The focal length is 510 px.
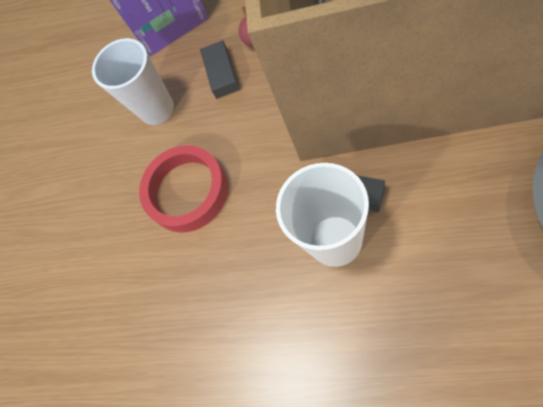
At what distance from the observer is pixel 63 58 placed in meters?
0.72

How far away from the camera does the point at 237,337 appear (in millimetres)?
518

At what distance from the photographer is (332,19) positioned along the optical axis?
36.8 centimetres

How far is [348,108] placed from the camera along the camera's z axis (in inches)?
18.86

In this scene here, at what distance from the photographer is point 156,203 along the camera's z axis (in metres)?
0.59

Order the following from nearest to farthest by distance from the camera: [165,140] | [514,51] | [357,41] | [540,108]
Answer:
[357,41] → [514,51] → [540,108] → [165,140]

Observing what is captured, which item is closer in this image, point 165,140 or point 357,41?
point 357,41

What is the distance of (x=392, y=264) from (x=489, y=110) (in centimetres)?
18.1

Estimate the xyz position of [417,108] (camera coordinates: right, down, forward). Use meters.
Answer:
(0.140, -0.091, 0.491)

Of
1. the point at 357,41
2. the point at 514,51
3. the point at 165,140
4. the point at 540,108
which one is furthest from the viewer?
the point at 165,140

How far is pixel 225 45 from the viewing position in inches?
25.12

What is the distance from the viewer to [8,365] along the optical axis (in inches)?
22.25

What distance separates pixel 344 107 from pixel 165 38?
0.31 m

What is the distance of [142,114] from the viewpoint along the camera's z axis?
61.0cm

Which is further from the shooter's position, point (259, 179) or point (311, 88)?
point (259, 179)

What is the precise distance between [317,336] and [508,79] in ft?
0.98

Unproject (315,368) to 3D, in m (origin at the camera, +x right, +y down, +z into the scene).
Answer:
(0.042, 0.159, 0.490)

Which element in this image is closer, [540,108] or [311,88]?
[311,88]

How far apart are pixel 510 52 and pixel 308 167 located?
19.2 cm

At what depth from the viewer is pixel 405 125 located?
51.7 centimetres

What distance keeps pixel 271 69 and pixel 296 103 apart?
57 millimetres

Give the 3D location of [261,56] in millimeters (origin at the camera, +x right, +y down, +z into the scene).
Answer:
(-8, -116, 399)

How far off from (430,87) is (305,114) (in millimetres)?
116
